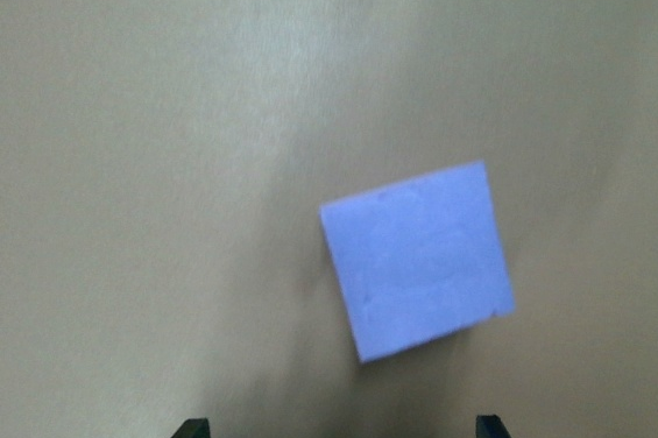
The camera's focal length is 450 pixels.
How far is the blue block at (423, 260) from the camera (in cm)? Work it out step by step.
True size ≈ 6.1 cm
Edge pixels: (340, 284), (499, 239)
Apparent size = √((499 − 340)² + (284 − 239)²) = 165 px
Distance from the camera = focal length × true size ÷ apparent size = 450 × 6.1 ÷ 165 = 16.6 cm
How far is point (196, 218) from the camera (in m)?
0.209
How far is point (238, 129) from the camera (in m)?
0.207
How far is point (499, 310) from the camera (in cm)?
17.2
